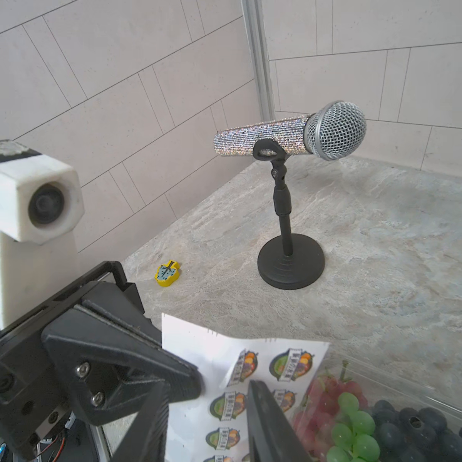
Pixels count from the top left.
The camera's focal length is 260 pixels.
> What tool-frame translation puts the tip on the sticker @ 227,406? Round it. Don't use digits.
Right: one centimetre, down: four centimetres and forward: two centimetres
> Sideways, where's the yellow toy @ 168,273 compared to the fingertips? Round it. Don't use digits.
Left: eight centimetres
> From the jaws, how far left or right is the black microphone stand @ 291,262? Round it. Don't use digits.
Right: fourteen centimetres
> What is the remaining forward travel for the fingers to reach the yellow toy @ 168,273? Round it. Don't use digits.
Thirty-nine centimetres
